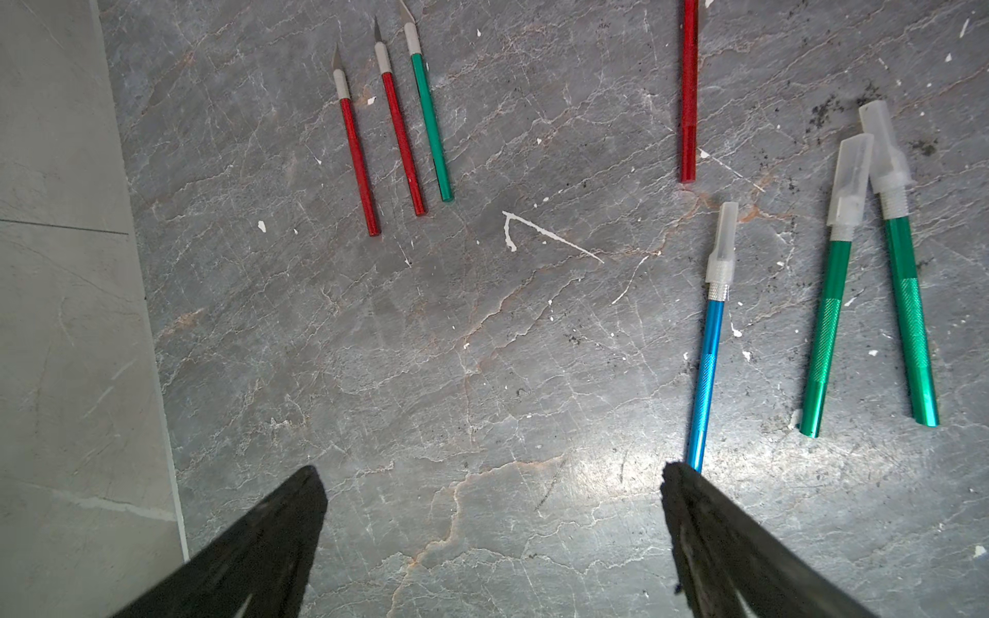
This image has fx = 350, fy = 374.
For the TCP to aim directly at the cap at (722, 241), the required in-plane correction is 121 millimeters to the right and 29 millimeters up.
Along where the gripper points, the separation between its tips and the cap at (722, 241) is 113 millimeters.
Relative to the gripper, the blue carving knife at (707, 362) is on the right.
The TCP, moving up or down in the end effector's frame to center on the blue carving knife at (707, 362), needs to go 27 millimeters down.
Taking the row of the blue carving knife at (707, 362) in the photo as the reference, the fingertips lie below it.
